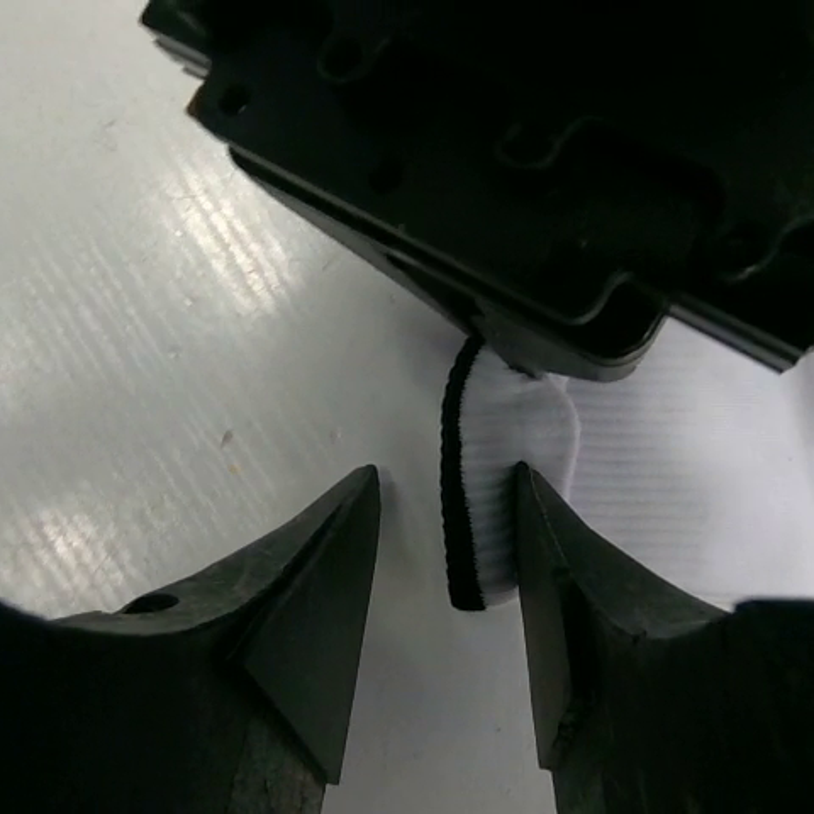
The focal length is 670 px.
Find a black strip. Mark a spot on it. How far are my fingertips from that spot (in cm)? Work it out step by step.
Where the fingertips would meet: pixel (444, 486), depth ~ 14.9 cm
Black strip: pixel (463, 585), depth ~ 15.7 cm
Ahead = object depth - fingertip depth = 15.7 - 14.9 = 0.8 cm
Right of the fingertips ~ 0.4 cm
Down from the fingertips ~ 2.4 cm
Total distance = sqrt(ahead**2 + right**2 + down**2) = sqrt(0.8**2 + 0.4**2 + 2.4**2) = 2.6 cm
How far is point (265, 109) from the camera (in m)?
0.07
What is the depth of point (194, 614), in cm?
7.0
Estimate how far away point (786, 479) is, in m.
0.19
